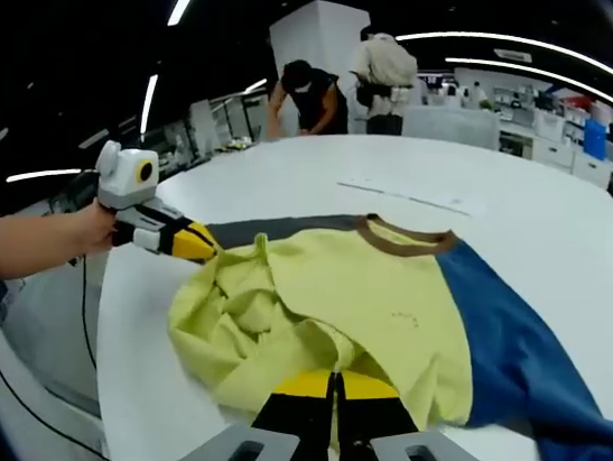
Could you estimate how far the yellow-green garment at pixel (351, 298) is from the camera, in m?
Roughly 0.205 meters

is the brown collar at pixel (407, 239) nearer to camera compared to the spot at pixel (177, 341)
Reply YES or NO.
NO

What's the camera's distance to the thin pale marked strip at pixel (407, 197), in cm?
Roughly 38.9 centimeters

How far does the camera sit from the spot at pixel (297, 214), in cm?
Roughly 41.7 centimeters

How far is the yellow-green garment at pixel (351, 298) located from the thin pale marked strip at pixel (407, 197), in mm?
Roughly 259 millimeters

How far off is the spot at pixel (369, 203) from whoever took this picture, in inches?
Roughly 15.6 inches

